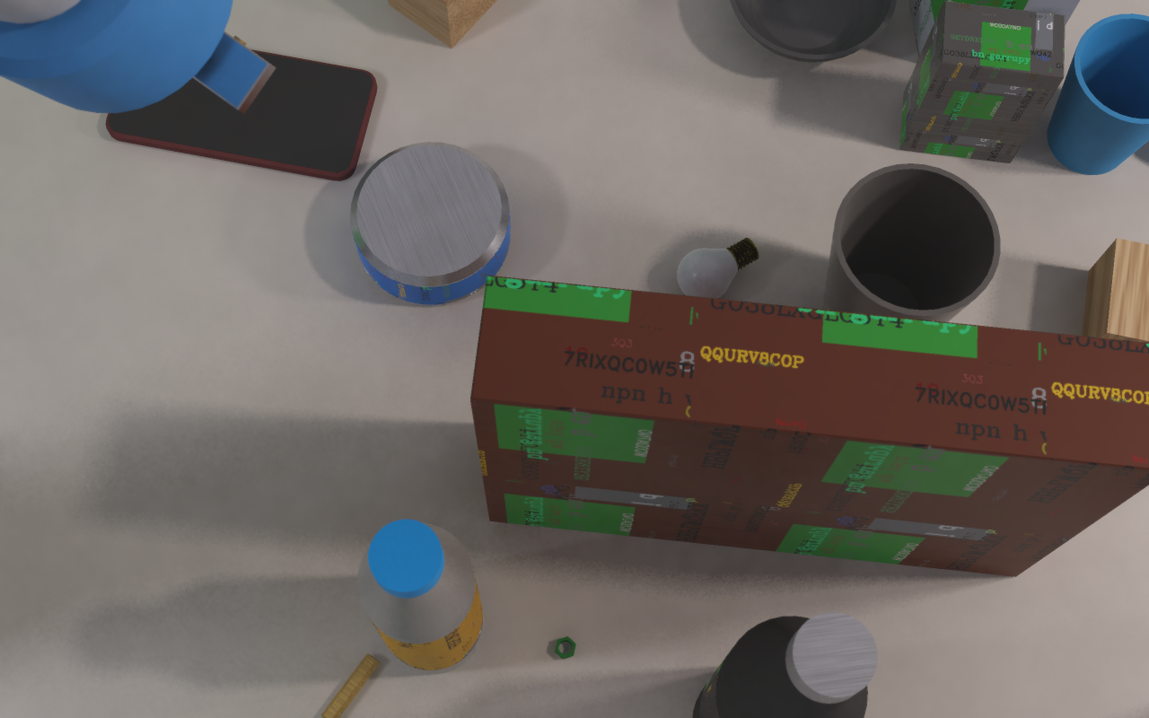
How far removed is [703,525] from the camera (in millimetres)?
740

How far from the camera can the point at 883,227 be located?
78.4 centimetres

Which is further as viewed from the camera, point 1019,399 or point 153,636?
point 153,636

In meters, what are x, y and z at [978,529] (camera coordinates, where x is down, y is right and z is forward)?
(0.078, 0.186, 0.693)

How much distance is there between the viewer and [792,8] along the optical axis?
0.882 metres

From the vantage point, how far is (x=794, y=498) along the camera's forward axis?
2.218 feet

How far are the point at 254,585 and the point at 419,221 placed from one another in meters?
0.207

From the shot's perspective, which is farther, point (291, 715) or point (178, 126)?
point (178, 126)

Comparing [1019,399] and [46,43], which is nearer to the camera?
[46,43]

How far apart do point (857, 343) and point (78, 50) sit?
32.1cm

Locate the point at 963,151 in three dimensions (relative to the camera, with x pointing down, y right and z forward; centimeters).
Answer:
(-11.7, 21.9, 84.8)

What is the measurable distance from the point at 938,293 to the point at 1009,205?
0.091 meters

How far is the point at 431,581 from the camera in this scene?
0.607m

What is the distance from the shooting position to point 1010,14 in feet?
2.545

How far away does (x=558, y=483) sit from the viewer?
2.277 feet

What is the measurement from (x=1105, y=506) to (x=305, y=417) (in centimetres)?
40.2

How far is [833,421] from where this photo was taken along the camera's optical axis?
0.588 metres
